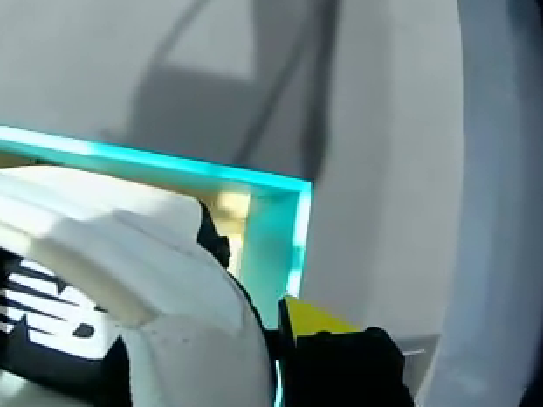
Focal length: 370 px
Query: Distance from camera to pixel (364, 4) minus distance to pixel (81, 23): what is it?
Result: 3.6 inches more distance.
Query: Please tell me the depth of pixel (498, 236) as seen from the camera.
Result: Close to 56.9 inches.
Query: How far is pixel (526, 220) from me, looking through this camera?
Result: Depth: 59.2 inches.
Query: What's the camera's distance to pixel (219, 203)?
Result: Close to 13.7 inches.
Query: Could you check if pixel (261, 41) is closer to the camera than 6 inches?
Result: Nope
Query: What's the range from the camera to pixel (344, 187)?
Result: Approximately 15.4 inches.
